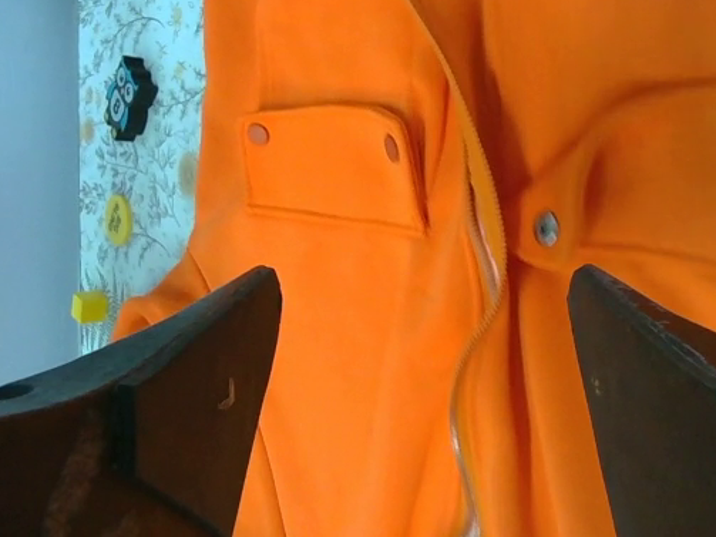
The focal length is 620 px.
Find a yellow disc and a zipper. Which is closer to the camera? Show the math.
Yellow disc: at (117, 212), depth ≈ 60.5 cm
Zipper: at (490, 269), depth ≈ 27.6 cm
Compare the depths: 27.6 < 60.5
Closer: zipper
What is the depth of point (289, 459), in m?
0.412
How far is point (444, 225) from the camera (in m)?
0.312
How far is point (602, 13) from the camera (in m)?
0.237
